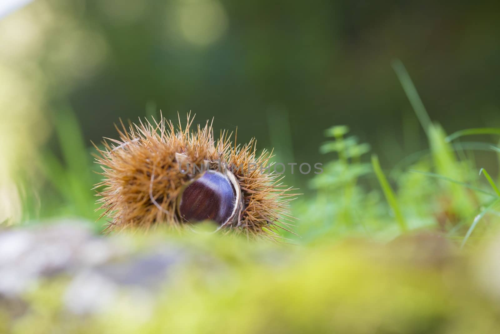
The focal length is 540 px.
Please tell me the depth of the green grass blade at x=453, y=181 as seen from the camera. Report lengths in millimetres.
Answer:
210 mm
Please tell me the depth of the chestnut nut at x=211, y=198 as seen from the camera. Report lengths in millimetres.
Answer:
195 mm
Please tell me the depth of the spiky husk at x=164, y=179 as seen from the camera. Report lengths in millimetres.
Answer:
185 mm
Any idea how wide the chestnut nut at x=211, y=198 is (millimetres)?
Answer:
24 mm
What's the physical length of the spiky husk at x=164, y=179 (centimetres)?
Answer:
7.5 cm
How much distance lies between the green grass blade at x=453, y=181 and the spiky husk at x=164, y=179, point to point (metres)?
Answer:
0.112 m
